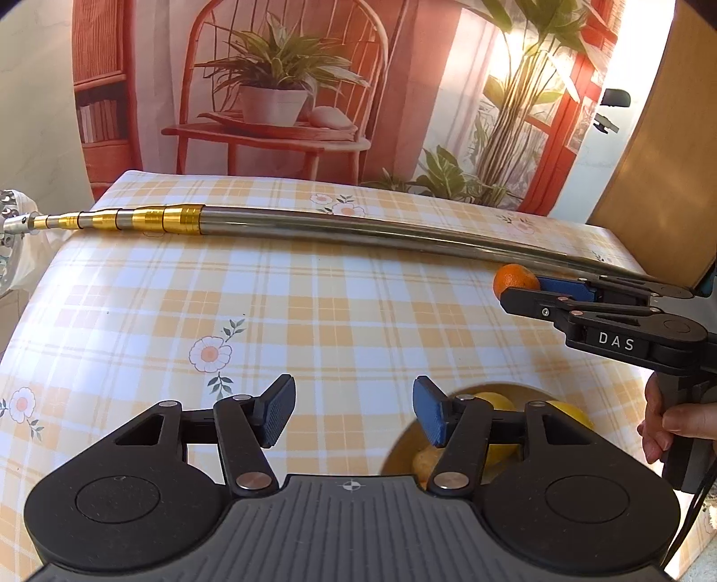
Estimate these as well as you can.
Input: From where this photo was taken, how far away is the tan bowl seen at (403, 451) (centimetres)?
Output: 17.2 centimetres
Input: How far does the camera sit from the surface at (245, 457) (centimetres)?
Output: 6.7 centimetres
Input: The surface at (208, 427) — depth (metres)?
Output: 0.087 metres
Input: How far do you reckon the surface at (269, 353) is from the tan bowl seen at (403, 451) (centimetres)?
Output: 11.5 centimetres
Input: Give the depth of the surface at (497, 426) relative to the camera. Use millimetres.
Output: 87 millimetres
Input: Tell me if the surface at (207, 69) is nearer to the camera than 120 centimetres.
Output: yep
